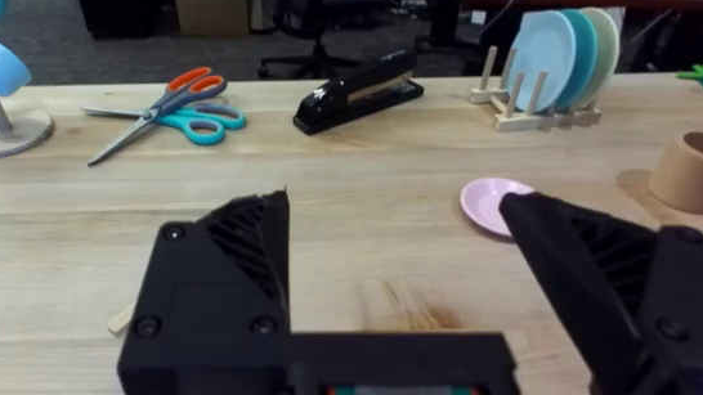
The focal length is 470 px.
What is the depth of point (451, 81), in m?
0.653
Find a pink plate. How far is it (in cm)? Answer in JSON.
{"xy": [483, 191], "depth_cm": 45.0}
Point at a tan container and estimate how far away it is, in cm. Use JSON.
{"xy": [677, 176], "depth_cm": 42.6}
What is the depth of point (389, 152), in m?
0.516
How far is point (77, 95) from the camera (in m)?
0.630
